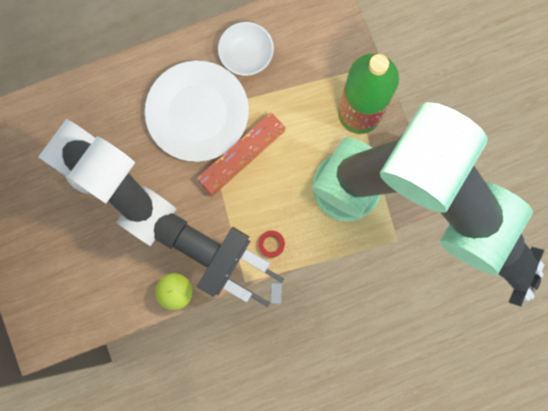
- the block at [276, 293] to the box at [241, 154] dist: 0.9ft.
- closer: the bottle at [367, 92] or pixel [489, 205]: Pixel [489, 205].
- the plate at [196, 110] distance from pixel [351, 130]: 1.0ft.
